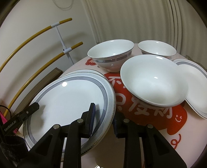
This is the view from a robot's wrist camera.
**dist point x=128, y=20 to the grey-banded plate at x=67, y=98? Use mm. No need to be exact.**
1193mm.

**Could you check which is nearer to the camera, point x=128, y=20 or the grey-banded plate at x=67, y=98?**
The grey-banded plate at x=67, y=98.

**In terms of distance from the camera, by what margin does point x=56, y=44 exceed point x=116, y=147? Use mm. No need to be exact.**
949mm.

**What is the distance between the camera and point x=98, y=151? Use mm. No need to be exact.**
88mm.

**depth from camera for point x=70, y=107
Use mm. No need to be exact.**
157mm.

